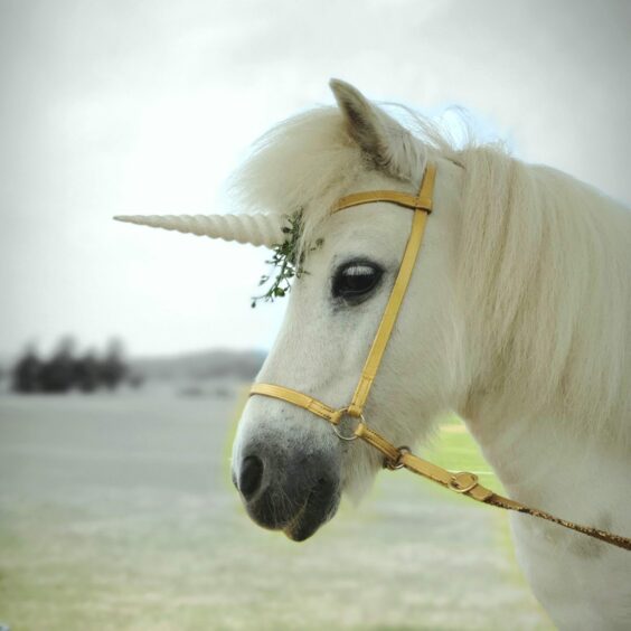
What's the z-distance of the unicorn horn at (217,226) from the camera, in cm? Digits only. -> 93.3
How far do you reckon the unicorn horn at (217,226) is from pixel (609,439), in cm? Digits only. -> 47.0
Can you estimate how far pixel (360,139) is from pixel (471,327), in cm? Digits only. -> 22.7
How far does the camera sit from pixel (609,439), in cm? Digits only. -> 84.5
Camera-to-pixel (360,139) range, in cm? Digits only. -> 87.7
